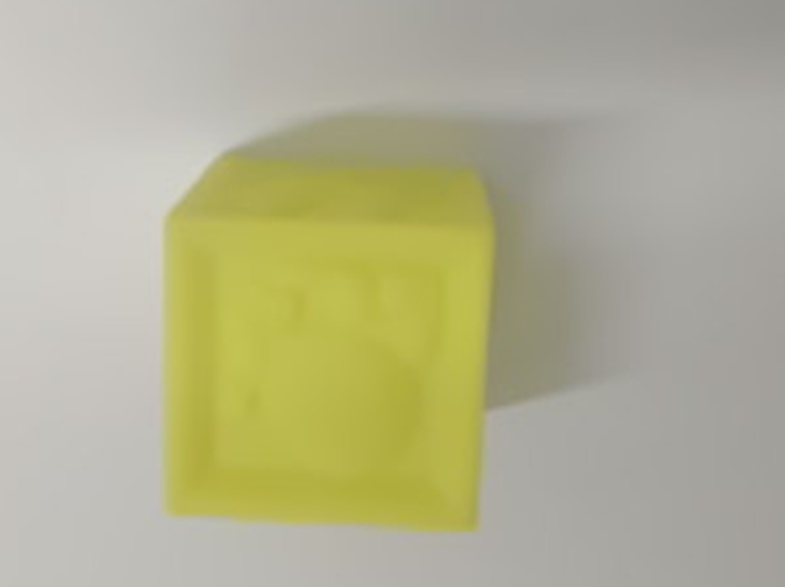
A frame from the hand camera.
Question: How wide does the small yellow cube @ x=330, y=285 measure? Use mm. Answer in JSON.
Answer: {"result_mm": 54}

